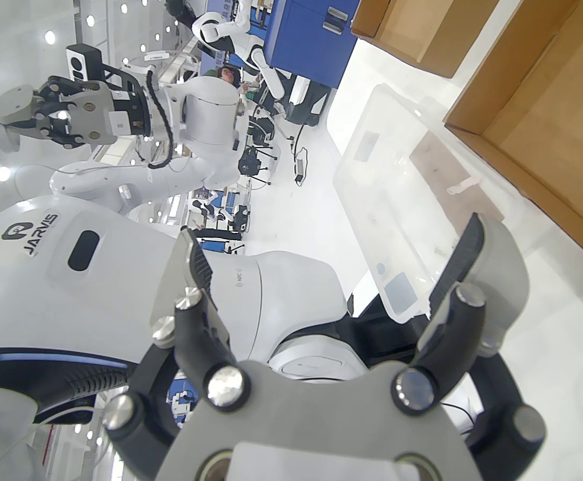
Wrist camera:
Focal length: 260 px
| camera-nearest of the surface at (x=419, y=150) and the surface at (x=375, y=204) | The surface at (x=419, y=150). |
| the surface at (x=206, y=356) z-depth | 2.9 inches. |
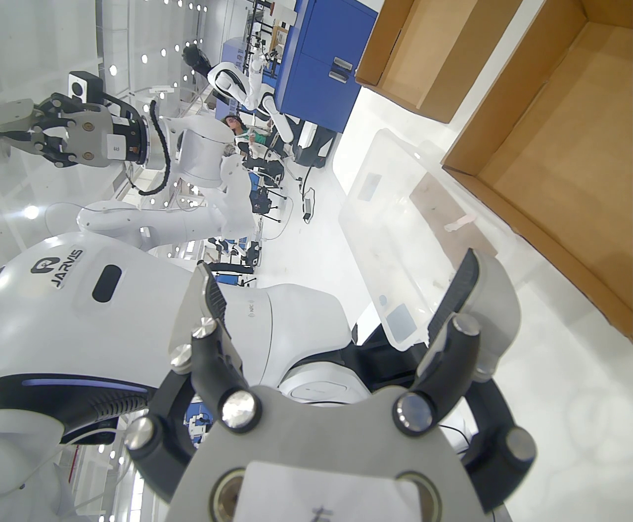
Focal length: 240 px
| camera-nearest of the surface at (x=174, y=419) and the surface at (x=385, y=259) | The surface at (x=174, y=419). |
| the surface at (x=507, y=159) z-depth | 11.5 inches. |
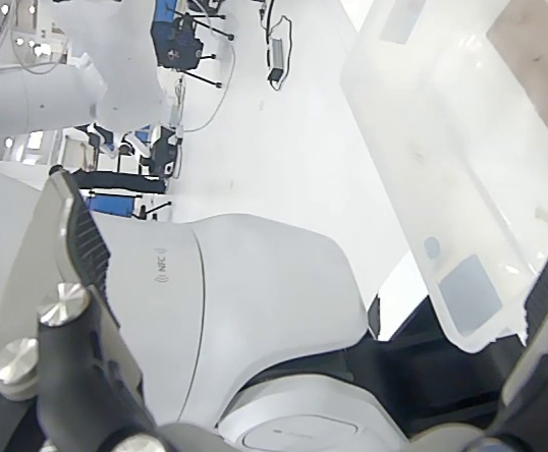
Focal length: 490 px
| camera-nearest of the surface at (x=261, y=406) and the surface at (x=485, y=227) | The surface at (x=485, y=227). |
| the surface at (x=288, y=239) z-depth | 22.5 inches. |
